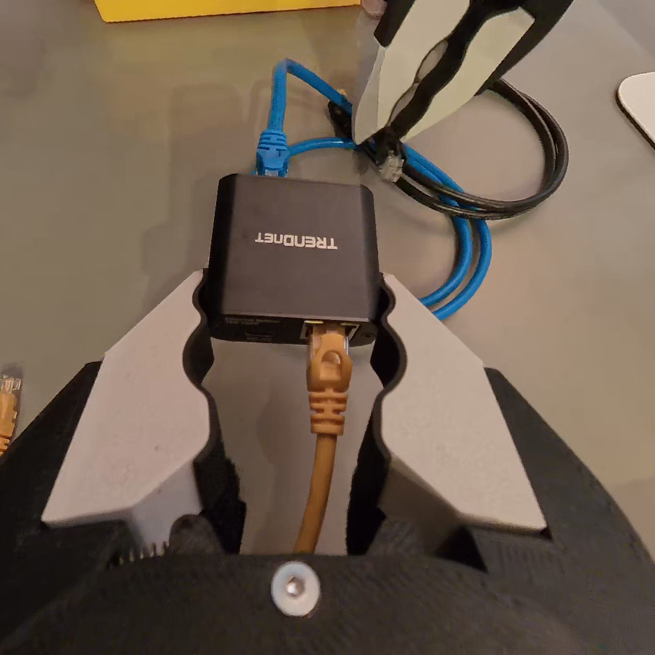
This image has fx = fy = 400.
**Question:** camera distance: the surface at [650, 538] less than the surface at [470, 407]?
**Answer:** no

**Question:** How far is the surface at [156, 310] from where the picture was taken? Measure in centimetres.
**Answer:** ~10.4 centimeters

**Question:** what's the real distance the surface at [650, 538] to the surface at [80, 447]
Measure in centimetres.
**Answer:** ~24.0 centimeters

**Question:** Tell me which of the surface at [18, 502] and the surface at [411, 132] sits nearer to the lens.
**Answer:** the surface at [18, 502]

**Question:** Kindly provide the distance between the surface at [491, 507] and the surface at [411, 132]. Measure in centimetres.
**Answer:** ~22.0 centimeters

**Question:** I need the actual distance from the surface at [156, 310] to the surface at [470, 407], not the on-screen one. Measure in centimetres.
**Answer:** ~8.0 centimeters

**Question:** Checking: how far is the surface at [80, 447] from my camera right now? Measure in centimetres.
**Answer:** ~6.8 centimeters

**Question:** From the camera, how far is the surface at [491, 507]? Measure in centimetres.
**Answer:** ~6.7 centimeters

